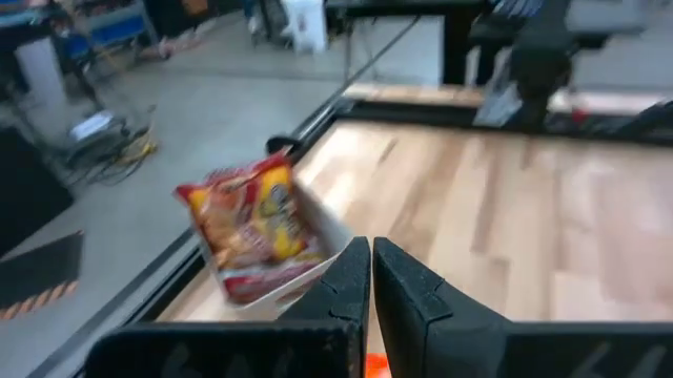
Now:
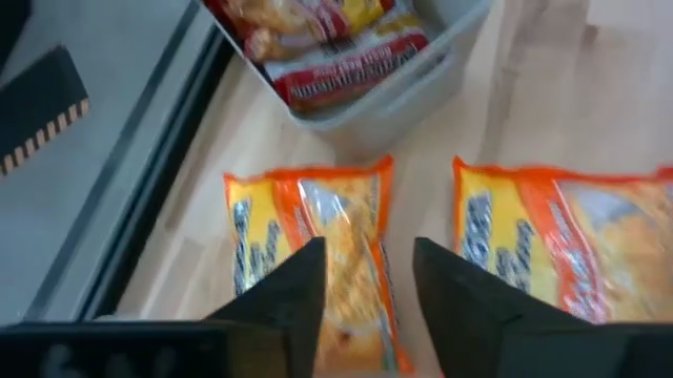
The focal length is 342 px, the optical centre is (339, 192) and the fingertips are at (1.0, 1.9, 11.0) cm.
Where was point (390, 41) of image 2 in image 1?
[299, 266]
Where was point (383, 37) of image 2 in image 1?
[298, 263]
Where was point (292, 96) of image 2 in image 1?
[233, 289]
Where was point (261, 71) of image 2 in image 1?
[218, 273]
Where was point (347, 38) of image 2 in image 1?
[277, 260]
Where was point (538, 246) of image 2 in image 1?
out of view
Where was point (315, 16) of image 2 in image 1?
[258, 247]
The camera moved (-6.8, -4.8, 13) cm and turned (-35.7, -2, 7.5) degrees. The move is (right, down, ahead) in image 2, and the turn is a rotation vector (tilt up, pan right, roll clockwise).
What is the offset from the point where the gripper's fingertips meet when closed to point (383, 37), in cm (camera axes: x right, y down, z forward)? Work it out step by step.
Same point in image 1: (298, 263)
Lens distortion: small
Without the rotation = (298, 263) rotated by (35.7, 2, -7.5) degrees = (303, 45)
Disparity in x = 303 - 383 = -80 px
Pixels from centre = 303 - 339 = -36 px
Depth = (focal length × move right - pixels from centre × move ahead) / disparity = (342 × (-6.8) - (-36) × 13) / (-80) = (-2325.6 - (-468)) / (-80) = -1857.6 / (-80) = 23.2 cm
Right of the camera = (x - centre x) × depth / focal length = (383 - 339) × 23.2 / 342 = 3.0 cm
Down from the camera = (y - centre y) × depth / focal length = (37 - 192) × 23.2 / 342 = -10.5 cm
From the fingertips = (right, down, depth) - fingertips = (3.0, -10.5, 23.2) - (1.0, 1.9, 11.0) = (2.0, -12.4, 12.2) cm
Is that point where the fingertips would close? no
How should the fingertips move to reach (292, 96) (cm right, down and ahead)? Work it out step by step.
Same point in image 1: (233, 289)
Lens distortion: small
Without the rotation = (233, 289) rotated by (35.7, 2, -7.5) degrees = (244, 82)
Disparity in x = 244 - 292 = -48 px
Pixels from centre = 244 - 339 = -95 px
Depth = (focal length × move right - pixels from centre × move ahead) / disparity = (342 × (-6.8) - (-95) × 13) / (-48) = (-2325.6 - (-1235)) / (-48) = -1090.6 / (-48) = 22.7 cm
Right of the camera = (x - centre x) × depth / focal length = (292 - 339) × 22.7 / 342 = -3.1 cm
Down from the camera = (y - centre y) × depth / focal length = (96 - 192) × 22.7 / 342 = -6.4 cm
From the fingertips = (right, down, depth) - fingertips = (-3.1, -6.4, 22.7) - (1.0, 1.9, 11.0) = (-4.1, -8.3, 11.7) cm
Is that point where the fingertips would close? no
